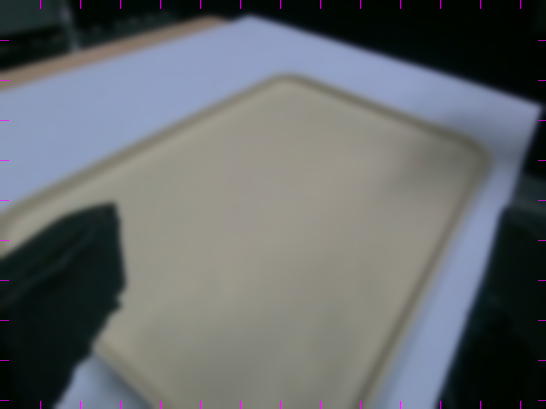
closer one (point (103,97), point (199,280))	point (199,280)
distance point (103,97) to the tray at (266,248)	28.0 centimetres
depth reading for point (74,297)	7.0 centimetres
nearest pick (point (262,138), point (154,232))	point (154,232)
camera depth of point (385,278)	25.6 centimetres
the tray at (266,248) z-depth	26.6 centimetres
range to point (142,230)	26.7 centimetres
